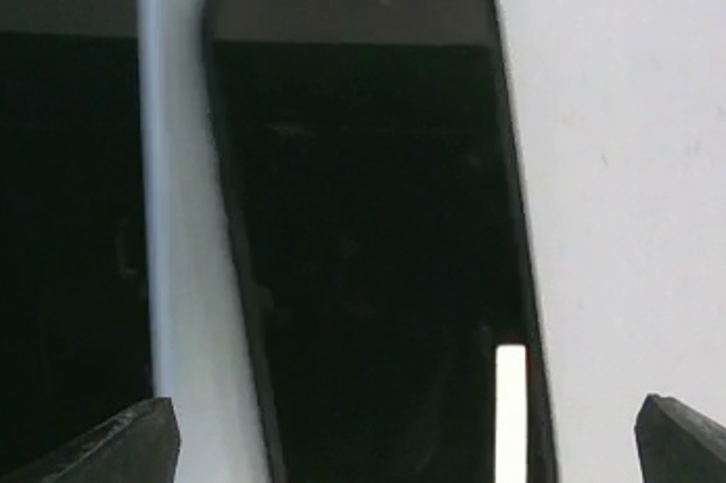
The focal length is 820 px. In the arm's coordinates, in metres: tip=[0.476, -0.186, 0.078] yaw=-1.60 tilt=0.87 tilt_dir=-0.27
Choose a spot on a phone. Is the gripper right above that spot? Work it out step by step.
Phone: at (369, 159)
Going straight down, the gripper lands at: (343, 365)
Offset right in the image ~ 0.007 m
Offset up in the image ~ 0.051 m
Image right, in the arm's axes = (cos(yaw), sin(yaw)) = (cos(-1.60), sin(-1.60)) = (-0.029, -1.000)
Image up, in the arm's axes = (-sin(yaw), cos(yaw)) = (1.000, -0.029)
Move = offset right * image right + offset up * image up = 0.007 * (-0.029, -1.000) + 0.051 * (1.000, -0.029) = (0.051, -0.008) m
Goal = tip + move = (0.476, -0.186) + (0.051, -0.008) = (0.527, -0.194) m
Length of the move = sqrt(0.051**2 + (-0.008)**2) = 0.052 m
Lined up (within 0.02 m)? 0.052 >= 0.02, so no
